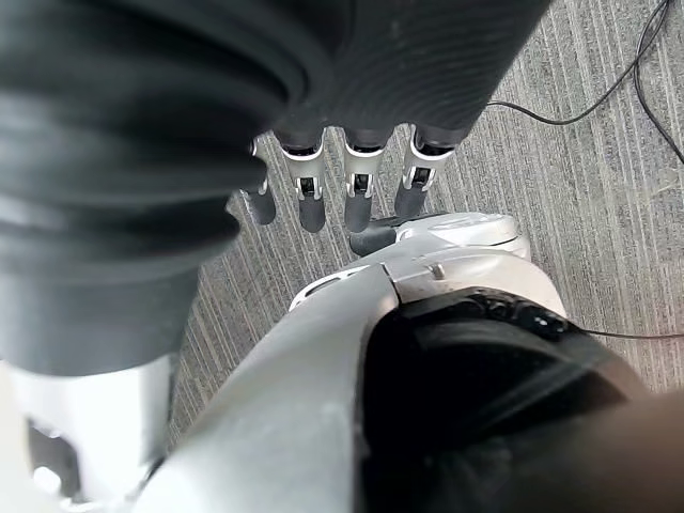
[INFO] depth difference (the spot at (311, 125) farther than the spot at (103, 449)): 0.035 m
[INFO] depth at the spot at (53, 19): 0.037 m
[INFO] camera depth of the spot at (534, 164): 0.618 m
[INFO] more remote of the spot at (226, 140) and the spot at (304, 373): the spot at (304, 373)
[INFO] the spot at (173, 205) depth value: 0.053 m
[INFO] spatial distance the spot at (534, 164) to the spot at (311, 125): 0.666 m
